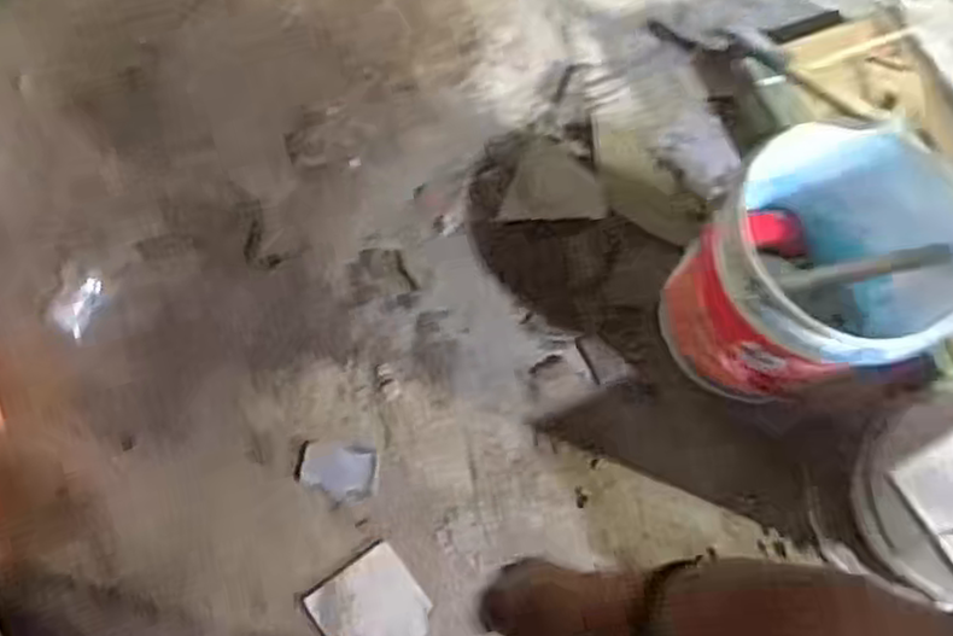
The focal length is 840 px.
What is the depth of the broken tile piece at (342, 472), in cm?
131.9
